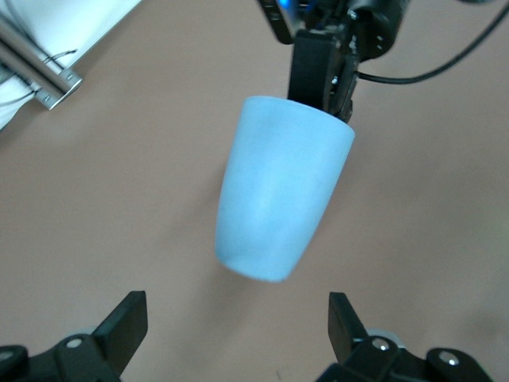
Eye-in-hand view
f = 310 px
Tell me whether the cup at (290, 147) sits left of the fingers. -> nope
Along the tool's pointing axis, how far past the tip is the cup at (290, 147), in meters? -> 0.094 meters along the approach axis.
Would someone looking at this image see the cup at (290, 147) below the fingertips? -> Nope.
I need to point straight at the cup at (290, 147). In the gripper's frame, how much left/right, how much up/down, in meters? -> The gripper should go 0.037 meters to the right and 0.092 meters up.
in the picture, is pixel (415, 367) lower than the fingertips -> Yep.
